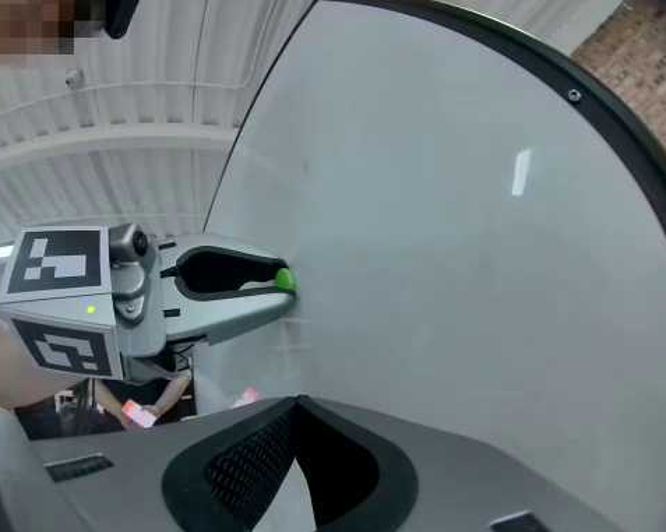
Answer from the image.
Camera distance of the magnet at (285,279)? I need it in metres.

Its depth is about 0.18 metres.

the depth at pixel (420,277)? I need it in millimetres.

Maybe 128 millimetres.

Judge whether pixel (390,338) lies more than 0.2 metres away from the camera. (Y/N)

N

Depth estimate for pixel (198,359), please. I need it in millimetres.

Roughly 771 millimetres.

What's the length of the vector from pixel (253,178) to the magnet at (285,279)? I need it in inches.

Looks like 12 inches.

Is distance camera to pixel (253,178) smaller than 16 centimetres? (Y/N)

N

